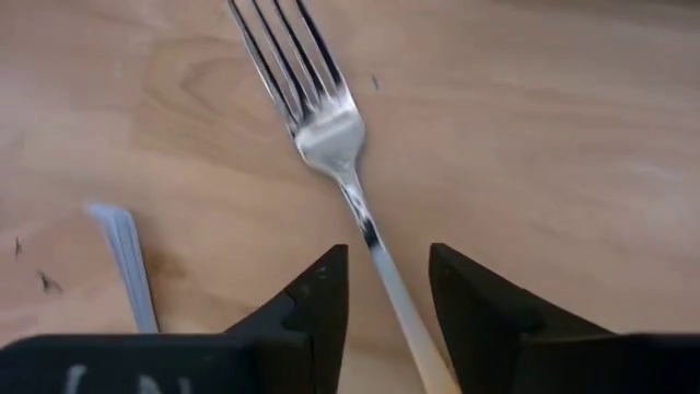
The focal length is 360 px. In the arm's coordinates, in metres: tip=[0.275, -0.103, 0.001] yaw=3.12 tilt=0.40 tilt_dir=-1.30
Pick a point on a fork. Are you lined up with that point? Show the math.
Fork: pixel (327, 130)
Spot straight below the gripper: (386, 258)
Offset right in the picture ≈ -0.020 m
Offset up in the picture ≈ 0.044 m
Picture right, in the arm's axes = (cos(yaw), sin(yaw)) = (cos(3.12), sin(3.12)) = (-1.000, 0.022)
Picture up, in the arm's axes = (-sin(yaw), cos(yaw)) = (-0.022, -1.000)
Move = offset right × picture right + offset up × picture up = -0.020 × (-1.000, 0.022) + 0.044 × (-0.022, -1.000) = (0.019, -0.044) m
New position = tip + move = (0.275, -0.103) + (0.019, -0.044) = (0.294, -0.147) m
Distance to move = √(0.019² + (-0.044)²) = 0.048 m
Lined up (within 0.02 m)? 0.048 ≥ 0.02, so no
